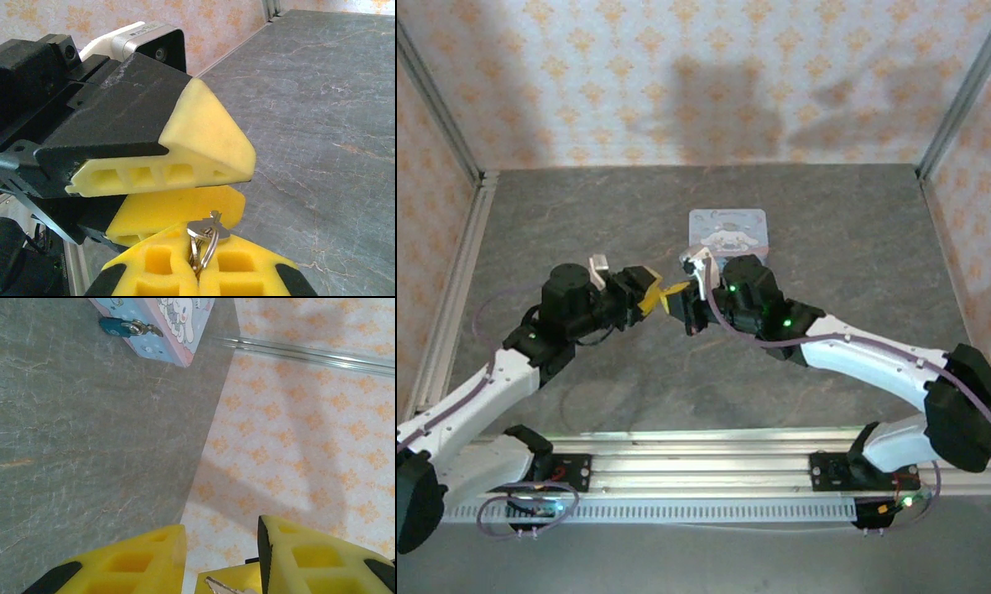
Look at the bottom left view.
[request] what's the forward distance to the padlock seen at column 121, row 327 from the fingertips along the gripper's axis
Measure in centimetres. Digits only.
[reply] 24.3
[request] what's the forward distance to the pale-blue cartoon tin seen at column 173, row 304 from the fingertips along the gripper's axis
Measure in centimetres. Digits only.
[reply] 25.0
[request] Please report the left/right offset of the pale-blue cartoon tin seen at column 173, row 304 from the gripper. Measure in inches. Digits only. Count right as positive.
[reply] -2.1
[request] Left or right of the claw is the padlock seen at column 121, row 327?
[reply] left
